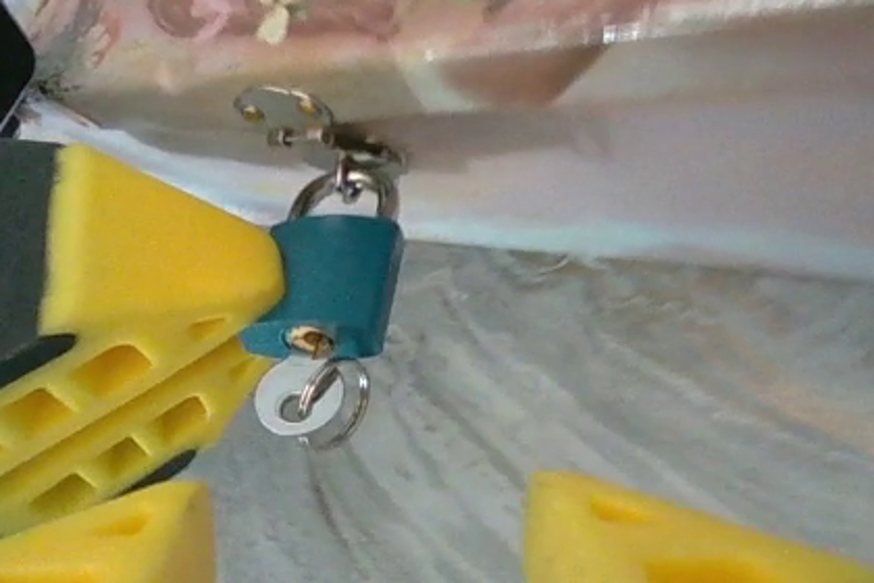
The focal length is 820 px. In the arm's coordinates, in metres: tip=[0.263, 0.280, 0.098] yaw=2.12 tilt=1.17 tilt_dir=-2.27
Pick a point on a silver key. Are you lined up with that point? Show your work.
Silver key: at (290, 396)
Spot straight below the gripper: (369, 516)
Error right in the image ≈ -0.035 m
Error up in the image ≈ 0.032 m
Image right, in the arm's axes = (cos(yaw), sin(yaw)) = (cos(2.12), sin(2.12)) = (-0.522, 0.853)
Image up, in the arm's axes = (-sin(yaw), cos(yaw)) = (-0.853, -0.522)
Move = error right · image right + error up · image up = -0.035 · (-0.522, 0.853) + 0.032 · (-0.853, -0.522) = (-0.009, -0.047) m
Goal = tip + move = (0.263, 0.280) + (-0.009, -0.047) = (0.254, 0.233) m
Length of the move = √((-0.009)² + (-0.047)²) = 0.048 m
Lined up (within 0.02 m)? 0.048 ≥ 0.02, so no
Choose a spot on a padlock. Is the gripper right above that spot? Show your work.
Padlock: at (338, 288)
Spot straight below the gripper: (369, 516)
Error right in the image ≈ -0.015 m
Error up in the image ≈ 0.041 m
Image right, in the arm's axes = (cos(yaw), sin(yaw)) = (cos(2.12), sin(2.12)) = (-0.522, 0.853)
Image up, in the arm's axes = (-sin(yaw), cos(yaw)) = (-0.853, -0.522)
Move = error right · image right + error up · image up = -0.015 · (-0.522, 0.853) + 0.041 · (-0.853, -0.522) = (-0.027, -0.034) m
Goal = tip + move = (0.263, 0.280) + (-0.027, -0.034) = (0.236, 0.246) m
Length of the move = √((-0.027)² + (-0.034)²) = 0.043 m
Lined up (within 0.02 m)? 0.043 ≥ 0.02, so no
